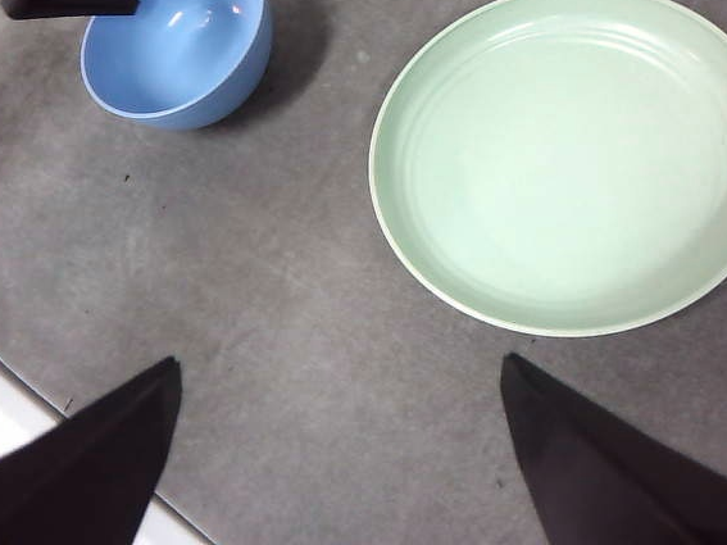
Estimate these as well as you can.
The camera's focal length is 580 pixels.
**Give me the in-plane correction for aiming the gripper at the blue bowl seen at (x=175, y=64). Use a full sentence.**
Before approaching the blue bowl seen at (x=175, y=64), the arm must first move 12.4 cm left and 3.4 cm up.

